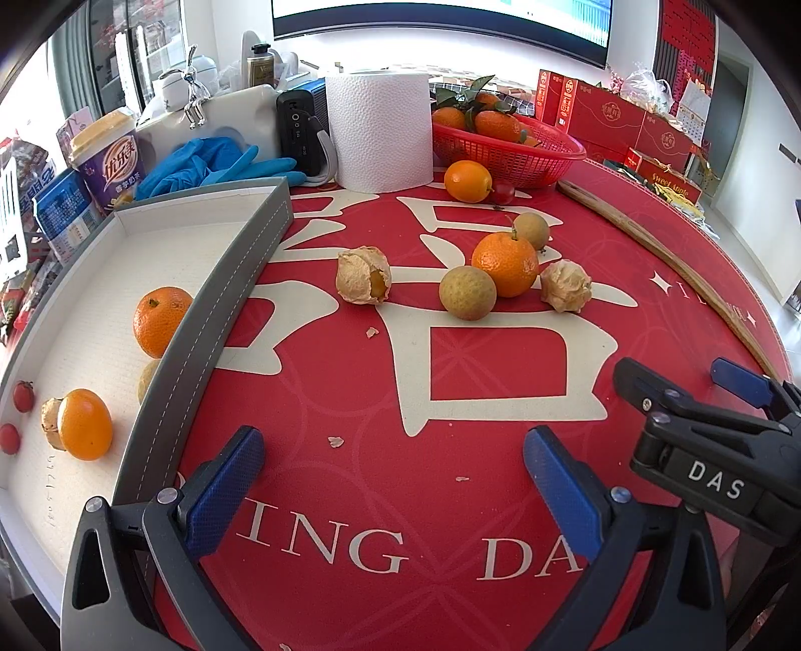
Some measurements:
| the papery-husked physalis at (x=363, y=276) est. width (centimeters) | 3 |
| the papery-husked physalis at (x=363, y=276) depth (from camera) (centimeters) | 13 |
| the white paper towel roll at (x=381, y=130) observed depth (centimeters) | 18 |
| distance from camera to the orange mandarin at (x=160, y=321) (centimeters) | 11 |
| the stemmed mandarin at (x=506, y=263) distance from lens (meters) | 0.14 |
